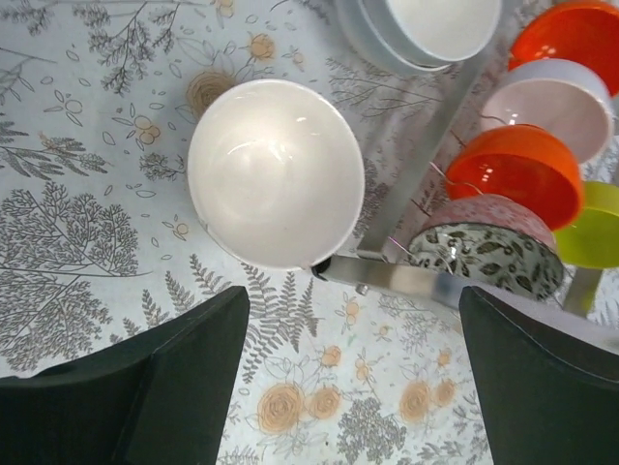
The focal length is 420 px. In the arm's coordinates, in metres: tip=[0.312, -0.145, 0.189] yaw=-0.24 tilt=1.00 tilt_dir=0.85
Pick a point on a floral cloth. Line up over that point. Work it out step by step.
Floral cloth: at (85, 257)
Going straight down, the gripper lands at: (211, 257)
Error right in the image ≈ -0.075 m
Error up in the image ≈ 0.003 m
Image right, in the arm's axes = (cos(yaw), sin(yaw)) = (cos(-0.24), sin(-0.24)) = (0.971, -0.238)
Image up, in the arm's axes = (-sin(yaw), cos(yaw)) = (0.238, 0.971)
Move = error right · image right + error up · image up = -0.075 · (0.971, -0.238) + 0.003 · (0.238, 0.971) = (-0.072, 0.021) m
New position = tip + move = (0.312, -0.145) + (-0.072, 0.021) = (0.240, -0.124) m
Length of the move = √((-0.072)² + 0.021²) = 0.075 m
Lined up already (within 0.02 m)? 0.075 ≥ 0.02, so no
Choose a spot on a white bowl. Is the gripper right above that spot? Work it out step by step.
White bowl: at (274, 164)
Going straight down, the gripper lands at: (211, 257)
Error right in the image ≈ 0.046 m
Error up in the image ≈ 0.069 m
Image right, in the arm's axes = (cos(yaw), sin(yaw)) = (cos(-0.24), sin(-0.24)) = (0.971, -0.238)
Image up, in the arm's axes = (-sin(yaw), cos(yaw)) = (0.238, 0.971)
Move = error right · image right + error up · image up = 0.046 · (0.971, -0.238) + 0.069 · (0.238, 0.971) = (0.061, 0.056) m
New position = tip + move = (0.312, -0.145) + (0.061, 0.056) = (0.373, -0.089) m
Length of the move = √(0.061² + 0.056²) = 0.083 m
Lined up (within 0.02 m)? 0.083 ≥ 0.02, so no
